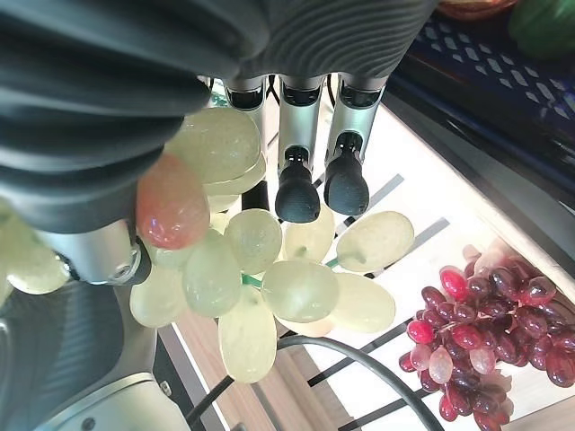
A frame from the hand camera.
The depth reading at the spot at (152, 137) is 2.2 in.
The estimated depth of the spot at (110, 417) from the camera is 5.3 in.
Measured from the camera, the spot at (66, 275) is 4.5 in away.
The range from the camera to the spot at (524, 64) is 12.3 in.
